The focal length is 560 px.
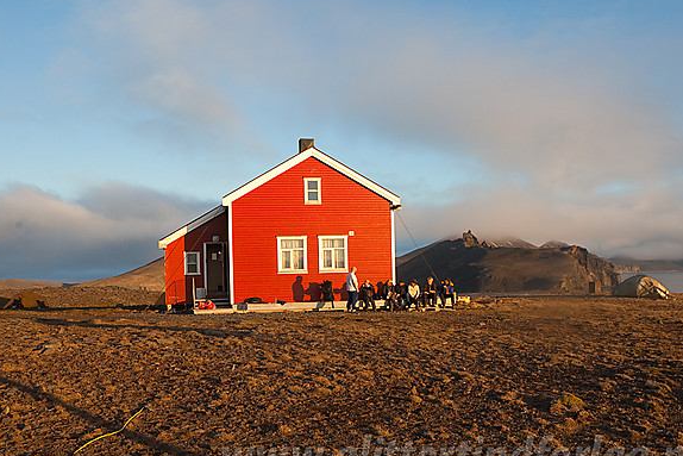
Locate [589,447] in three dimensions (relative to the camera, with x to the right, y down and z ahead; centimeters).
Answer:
(334, 295, 721)

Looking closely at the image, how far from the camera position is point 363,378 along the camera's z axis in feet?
36.5

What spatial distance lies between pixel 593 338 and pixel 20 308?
95.6 ft

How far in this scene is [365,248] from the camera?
26.9 m

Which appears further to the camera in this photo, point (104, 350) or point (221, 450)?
point (104, 350)

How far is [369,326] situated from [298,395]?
8824 millimetres

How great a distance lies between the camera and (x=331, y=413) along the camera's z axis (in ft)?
29.5

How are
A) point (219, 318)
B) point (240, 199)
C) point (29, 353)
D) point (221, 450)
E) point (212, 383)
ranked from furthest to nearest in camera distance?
point (240, 199)
point (219, 318)
point (29, 353)
point (212, 383)
point (221, 450)

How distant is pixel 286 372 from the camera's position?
11.5m

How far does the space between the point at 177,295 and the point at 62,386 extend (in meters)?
18.0

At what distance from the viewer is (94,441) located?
783cm

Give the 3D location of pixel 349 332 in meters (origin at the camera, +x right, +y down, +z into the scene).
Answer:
(0.24, 3.22, 16.91)

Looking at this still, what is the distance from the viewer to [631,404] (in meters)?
9.03

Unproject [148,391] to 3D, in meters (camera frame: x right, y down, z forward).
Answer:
(-3.57, 3.02, 10.24)

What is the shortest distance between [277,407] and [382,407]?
70.0 inches

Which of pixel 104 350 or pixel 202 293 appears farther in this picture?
pixel 202 293

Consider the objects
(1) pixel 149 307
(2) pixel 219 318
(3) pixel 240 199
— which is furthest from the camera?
(1) pixel 149 307

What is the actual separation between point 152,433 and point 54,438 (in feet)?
4.45

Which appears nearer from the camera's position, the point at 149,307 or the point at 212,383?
the point at 212,383

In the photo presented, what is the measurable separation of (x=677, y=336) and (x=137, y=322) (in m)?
17.4

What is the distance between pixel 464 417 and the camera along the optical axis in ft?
28.2

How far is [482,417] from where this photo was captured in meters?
8.58

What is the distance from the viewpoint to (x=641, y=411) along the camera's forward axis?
865cm
